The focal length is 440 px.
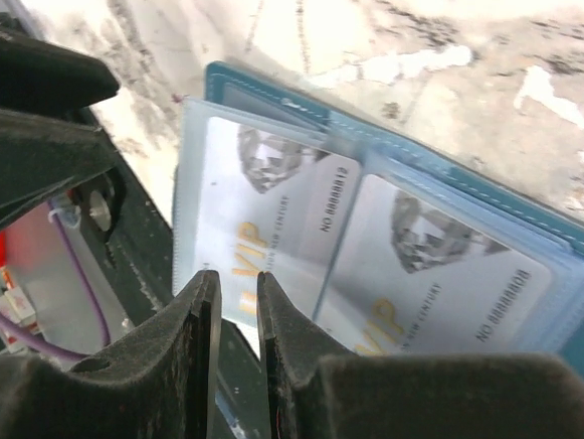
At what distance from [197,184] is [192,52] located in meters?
0.068

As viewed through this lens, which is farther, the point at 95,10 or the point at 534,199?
the point at 95,10

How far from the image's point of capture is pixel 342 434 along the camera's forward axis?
0.030m

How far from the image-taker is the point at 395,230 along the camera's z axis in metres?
0.130

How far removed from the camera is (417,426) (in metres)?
0.031

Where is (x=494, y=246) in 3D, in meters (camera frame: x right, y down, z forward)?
(0.050, 0.007, 0.112)

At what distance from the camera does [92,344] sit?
443 mm

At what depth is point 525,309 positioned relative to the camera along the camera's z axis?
0.112 metres

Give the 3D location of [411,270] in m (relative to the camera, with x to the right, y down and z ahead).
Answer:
(0.034, 0.015, 0.130)

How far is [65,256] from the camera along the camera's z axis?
0.426 m

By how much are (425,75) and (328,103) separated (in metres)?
0.035

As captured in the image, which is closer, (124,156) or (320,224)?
(320,224)

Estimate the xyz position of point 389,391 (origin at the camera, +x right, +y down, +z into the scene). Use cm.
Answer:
(0.7, 1.3, 3.2)

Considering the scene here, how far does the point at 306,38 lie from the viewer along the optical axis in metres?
0.147

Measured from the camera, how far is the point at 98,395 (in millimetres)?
41

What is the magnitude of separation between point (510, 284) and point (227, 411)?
0.210m

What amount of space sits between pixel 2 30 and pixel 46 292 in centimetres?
48.9

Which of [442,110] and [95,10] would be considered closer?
[442,110]

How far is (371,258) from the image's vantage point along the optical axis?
5.48 inches

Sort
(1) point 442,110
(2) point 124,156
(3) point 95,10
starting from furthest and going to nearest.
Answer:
(2) point 124,156 > (3) point 95,10 > (1) point 442,110

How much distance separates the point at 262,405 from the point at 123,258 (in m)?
0.151

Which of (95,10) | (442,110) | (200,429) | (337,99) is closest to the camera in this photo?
(200,429)
